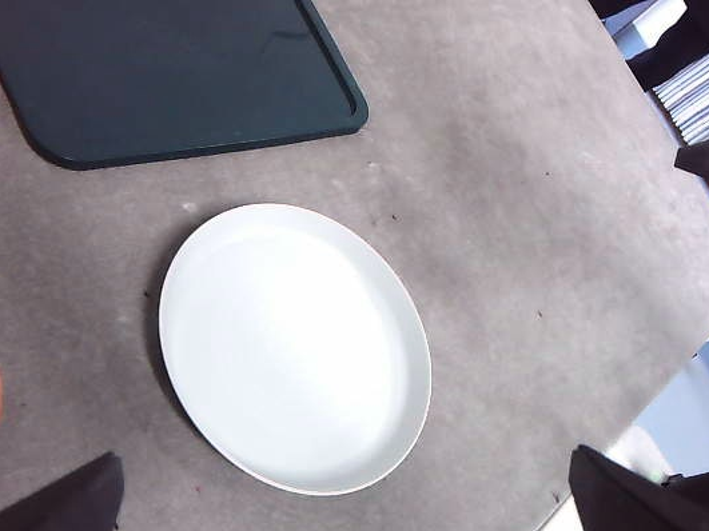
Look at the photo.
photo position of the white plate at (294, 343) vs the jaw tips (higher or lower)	Higher
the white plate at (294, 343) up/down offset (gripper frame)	Down by 7.5 cm
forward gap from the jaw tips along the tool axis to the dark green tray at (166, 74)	33.0 cm
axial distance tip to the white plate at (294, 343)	24.5 cm
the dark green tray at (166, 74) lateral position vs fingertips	Left by 12.2 cm
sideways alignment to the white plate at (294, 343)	Left by 3.5 cm
